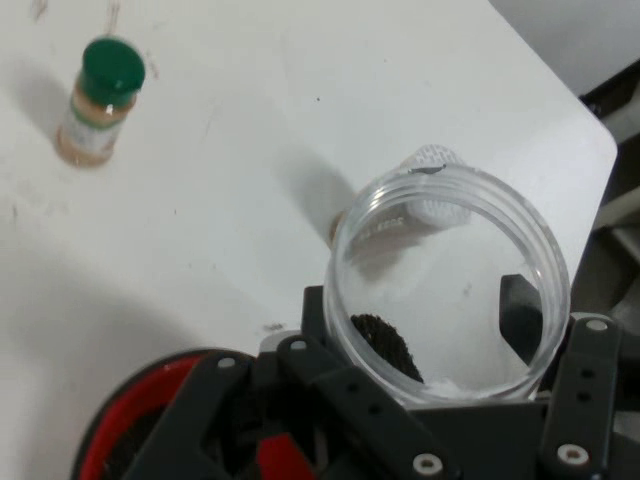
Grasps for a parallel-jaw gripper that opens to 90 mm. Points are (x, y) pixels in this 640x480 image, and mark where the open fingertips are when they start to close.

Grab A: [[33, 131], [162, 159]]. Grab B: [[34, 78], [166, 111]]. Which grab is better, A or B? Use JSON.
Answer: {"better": "B", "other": "misses"}

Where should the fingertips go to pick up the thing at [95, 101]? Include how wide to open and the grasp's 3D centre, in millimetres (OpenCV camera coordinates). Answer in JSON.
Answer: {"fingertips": [[56, 69], [150, 111]], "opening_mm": 59, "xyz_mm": [-135, -93, 383]}

